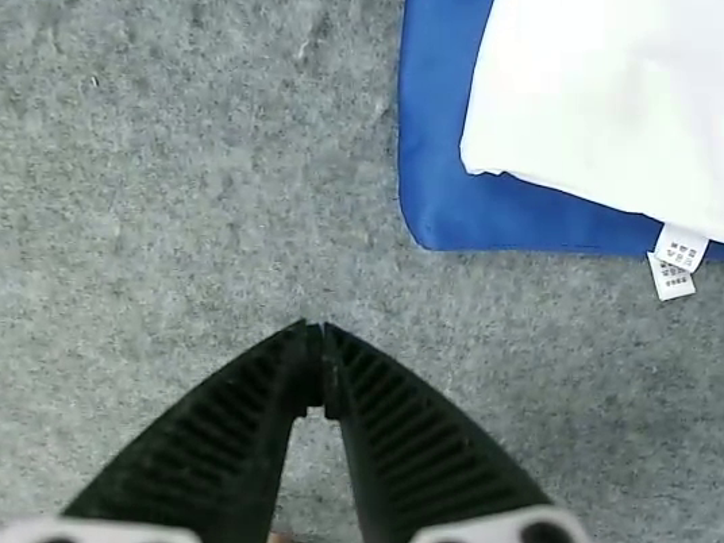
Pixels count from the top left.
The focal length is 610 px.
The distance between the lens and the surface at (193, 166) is 0.233 meters.
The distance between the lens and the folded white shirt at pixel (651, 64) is 0.182 meters.
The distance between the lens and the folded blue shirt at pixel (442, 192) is 0.210 meters.
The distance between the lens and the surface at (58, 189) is 0.237 meters.
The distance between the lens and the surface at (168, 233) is 0.243 meters.
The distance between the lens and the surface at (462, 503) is 0.086 meters.
